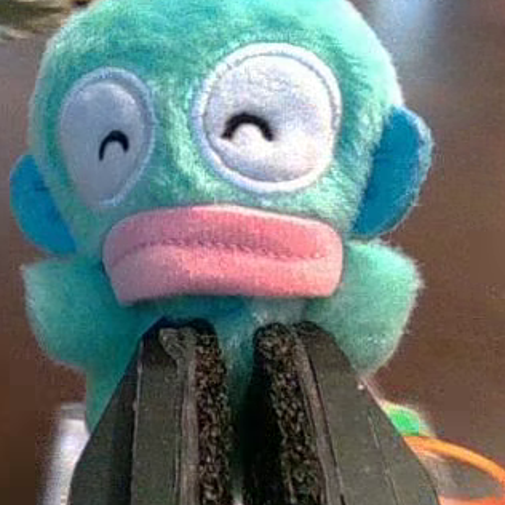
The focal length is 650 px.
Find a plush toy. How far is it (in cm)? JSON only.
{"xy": [224, 141], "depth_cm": 9.8}
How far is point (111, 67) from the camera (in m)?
0.103
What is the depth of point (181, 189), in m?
0.098
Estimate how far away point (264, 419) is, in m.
0.081
